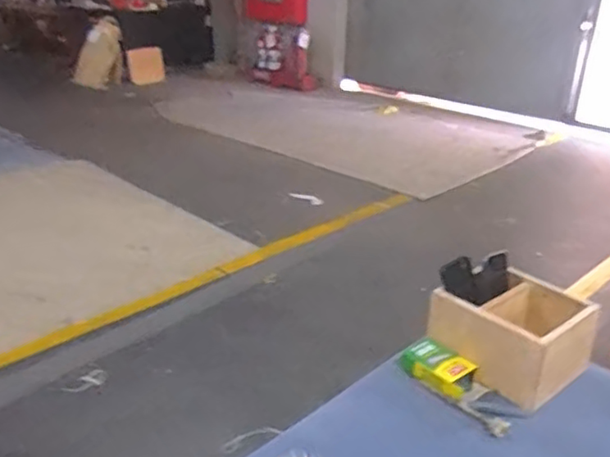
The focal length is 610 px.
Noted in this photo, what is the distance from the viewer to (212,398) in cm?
223.8

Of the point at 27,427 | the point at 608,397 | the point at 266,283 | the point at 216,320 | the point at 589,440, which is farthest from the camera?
the point at 266,283

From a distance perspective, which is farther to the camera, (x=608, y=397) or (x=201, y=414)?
(x=201, y=414)

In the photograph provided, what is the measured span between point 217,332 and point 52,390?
619mm

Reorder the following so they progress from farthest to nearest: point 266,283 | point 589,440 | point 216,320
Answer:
point 266,283 → point 216,320 → point 589,440

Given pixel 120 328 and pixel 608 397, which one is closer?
pixel 608 397

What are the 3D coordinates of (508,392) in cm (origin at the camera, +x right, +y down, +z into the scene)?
(33.8, 27.3, 101.3)

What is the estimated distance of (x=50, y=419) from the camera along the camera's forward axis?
6.922ft

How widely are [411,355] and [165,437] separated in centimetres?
138.2

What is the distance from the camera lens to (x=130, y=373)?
2.22 meters

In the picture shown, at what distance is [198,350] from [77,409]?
46.2 centimetres

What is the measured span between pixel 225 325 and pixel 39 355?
2.351 ft

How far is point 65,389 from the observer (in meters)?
2.20

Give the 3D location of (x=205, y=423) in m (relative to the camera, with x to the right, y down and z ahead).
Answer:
(-0.361, 0.707, 2.211)

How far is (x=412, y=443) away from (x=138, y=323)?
185.2cm

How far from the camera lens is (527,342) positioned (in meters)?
0.96

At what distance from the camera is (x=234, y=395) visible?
2.26 meters

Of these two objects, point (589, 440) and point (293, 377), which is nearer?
point (589, 440)

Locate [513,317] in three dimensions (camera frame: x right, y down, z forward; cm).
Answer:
(37.4, 16.0, 109.6)

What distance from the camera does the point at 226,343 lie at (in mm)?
2292

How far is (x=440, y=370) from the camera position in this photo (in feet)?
3.43

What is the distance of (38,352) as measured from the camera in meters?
2.37

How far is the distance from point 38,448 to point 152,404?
39.1cm
